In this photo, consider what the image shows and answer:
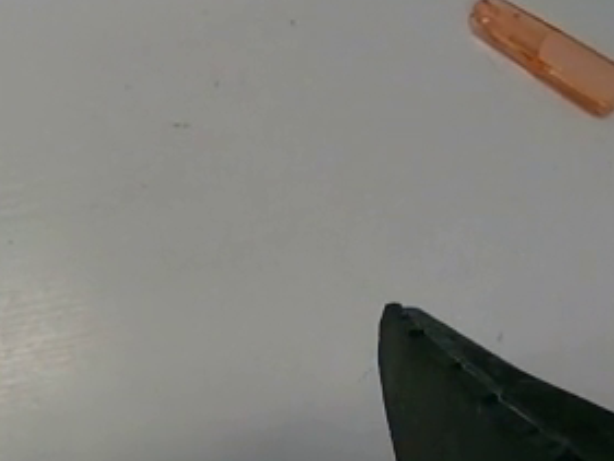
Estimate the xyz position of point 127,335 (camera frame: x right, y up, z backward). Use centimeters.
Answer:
(-7.8, -4.6, -36.9)

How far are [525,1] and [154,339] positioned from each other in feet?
0.84

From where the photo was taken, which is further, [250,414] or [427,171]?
[427,171]

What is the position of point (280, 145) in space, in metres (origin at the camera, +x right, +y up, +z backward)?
(-0.013, 0.040, -0.405)

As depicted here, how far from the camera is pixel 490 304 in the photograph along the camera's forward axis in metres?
0.41

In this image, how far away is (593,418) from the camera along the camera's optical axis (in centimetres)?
9.9

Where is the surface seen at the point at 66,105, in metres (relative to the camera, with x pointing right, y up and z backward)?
(-0.110, 0.057, -0.382)

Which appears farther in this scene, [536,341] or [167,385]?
[536,341]

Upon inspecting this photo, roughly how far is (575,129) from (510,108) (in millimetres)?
35

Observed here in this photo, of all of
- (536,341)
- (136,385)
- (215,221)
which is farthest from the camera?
(536,341)

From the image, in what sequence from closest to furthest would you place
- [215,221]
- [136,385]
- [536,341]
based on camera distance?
1. [136,385]
2. [215,221]
3. [536,341]

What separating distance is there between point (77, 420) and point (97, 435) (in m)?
0.01

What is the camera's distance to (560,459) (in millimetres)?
85

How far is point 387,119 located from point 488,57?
0.06 metres

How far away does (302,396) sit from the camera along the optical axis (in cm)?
38.3

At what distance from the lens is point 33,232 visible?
36.7 centimetres

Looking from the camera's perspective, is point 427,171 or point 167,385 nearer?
point 167,385

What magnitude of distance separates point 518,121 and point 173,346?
0.20 meters

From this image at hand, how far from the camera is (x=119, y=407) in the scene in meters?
0.36

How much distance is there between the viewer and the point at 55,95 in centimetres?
38.2

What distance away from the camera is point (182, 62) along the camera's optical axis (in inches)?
15.78

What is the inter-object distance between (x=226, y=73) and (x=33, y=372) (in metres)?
0.16

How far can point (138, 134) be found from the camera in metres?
0.39
